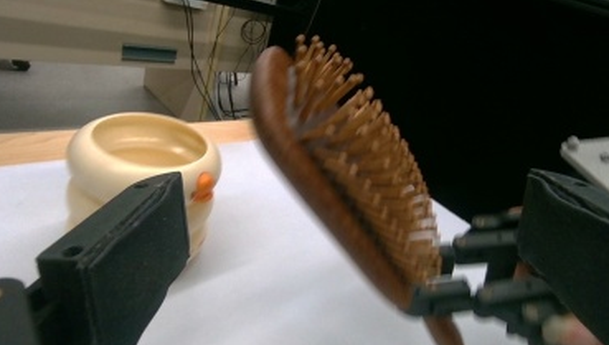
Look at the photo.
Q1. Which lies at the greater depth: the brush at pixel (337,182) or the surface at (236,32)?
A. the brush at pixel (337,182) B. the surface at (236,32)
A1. B. the surface at (236,32)

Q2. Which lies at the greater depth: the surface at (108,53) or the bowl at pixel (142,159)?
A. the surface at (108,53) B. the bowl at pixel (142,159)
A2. A. the surface at (108,53)

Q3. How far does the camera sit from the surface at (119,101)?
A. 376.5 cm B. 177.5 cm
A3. B. 177.5 cm

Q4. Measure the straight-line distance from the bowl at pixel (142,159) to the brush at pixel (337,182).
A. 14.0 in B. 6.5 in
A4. B. 6.5 in

